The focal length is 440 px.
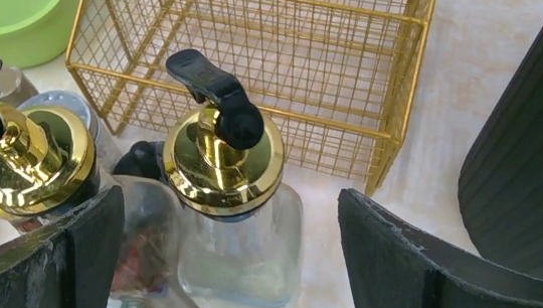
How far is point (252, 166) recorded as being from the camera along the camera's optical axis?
120 mm

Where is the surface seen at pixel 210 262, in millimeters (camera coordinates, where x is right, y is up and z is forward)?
(-25, -43, 174)

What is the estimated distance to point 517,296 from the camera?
68 mm

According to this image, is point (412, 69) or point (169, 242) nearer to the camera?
point (169, 242)

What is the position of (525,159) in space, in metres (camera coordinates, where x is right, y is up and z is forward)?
(0.157, -0.003, 0.280)

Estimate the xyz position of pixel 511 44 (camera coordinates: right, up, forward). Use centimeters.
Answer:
(25.9, 11.9, 48.3)

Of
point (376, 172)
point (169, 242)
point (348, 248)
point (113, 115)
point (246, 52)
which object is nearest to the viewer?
point (348, 248)

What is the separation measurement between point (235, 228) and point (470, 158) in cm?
29.6

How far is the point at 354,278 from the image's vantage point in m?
0.132

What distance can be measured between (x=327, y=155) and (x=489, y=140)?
5.45 inches

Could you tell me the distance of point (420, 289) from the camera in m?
0.087

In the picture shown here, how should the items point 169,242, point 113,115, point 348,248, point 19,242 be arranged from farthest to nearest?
point 113,115, point 169,242, point 348,248, point 19,242

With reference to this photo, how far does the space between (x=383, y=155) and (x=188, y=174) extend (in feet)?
0.746

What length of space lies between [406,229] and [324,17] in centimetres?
42.7

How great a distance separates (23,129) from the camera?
0.368 ft

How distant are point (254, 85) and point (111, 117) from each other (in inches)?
6.04

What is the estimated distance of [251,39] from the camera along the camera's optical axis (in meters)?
0.488

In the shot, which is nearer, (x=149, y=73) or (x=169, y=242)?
(x=169, y=242)

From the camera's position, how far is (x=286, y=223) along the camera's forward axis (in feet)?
0.575

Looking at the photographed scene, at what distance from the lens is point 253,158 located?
0.121 meters

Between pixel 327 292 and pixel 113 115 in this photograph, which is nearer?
pixel 327 292

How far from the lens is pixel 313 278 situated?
365 millimetres

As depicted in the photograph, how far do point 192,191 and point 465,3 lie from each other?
19.71 inches
